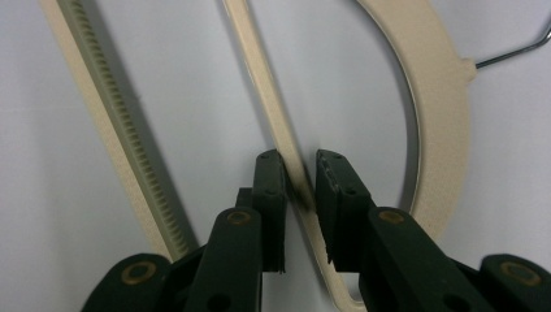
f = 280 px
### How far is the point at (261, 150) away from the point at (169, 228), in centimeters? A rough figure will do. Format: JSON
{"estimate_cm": 5}

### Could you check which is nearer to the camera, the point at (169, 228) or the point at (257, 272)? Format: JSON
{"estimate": "point at (257, 272)"}

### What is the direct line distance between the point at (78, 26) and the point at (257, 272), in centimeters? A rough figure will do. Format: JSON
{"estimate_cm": 10}

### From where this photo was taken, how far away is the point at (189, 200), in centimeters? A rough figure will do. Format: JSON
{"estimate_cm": 13}

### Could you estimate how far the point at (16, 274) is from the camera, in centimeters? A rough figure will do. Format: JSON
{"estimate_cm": 14}

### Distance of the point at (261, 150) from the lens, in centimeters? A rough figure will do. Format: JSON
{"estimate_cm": 13}

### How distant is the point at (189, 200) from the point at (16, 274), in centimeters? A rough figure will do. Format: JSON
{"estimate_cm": 9}

